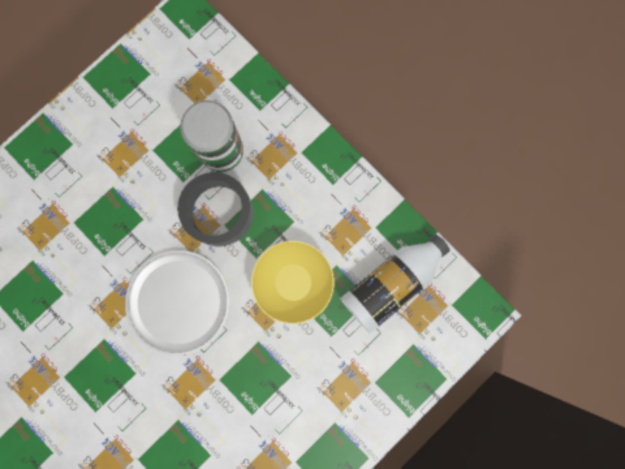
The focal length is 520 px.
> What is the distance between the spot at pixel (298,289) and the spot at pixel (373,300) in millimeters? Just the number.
115
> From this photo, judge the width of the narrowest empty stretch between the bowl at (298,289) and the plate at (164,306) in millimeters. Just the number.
46
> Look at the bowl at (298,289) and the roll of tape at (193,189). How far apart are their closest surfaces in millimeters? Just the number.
43
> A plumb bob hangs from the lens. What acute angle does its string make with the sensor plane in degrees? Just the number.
84
